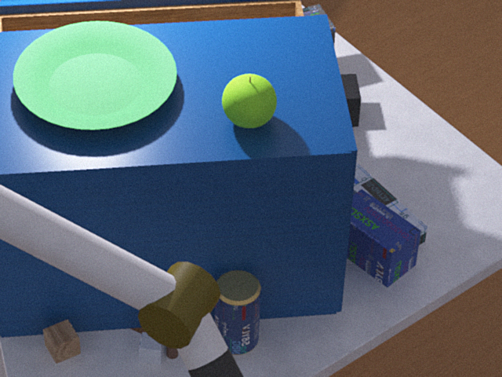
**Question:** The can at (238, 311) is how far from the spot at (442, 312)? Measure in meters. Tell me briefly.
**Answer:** Straight line: 1.17 m.

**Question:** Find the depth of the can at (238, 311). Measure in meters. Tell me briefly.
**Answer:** 2.21 m from the camera.

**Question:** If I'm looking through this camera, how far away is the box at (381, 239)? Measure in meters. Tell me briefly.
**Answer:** 2.34 m or so.

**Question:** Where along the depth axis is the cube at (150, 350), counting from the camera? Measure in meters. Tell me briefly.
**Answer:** About 2.25 m.

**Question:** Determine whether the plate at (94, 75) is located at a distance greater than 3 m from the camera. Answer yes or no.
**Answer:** No.

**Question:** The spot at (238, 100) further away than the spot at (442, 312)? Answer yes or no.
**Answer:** No.

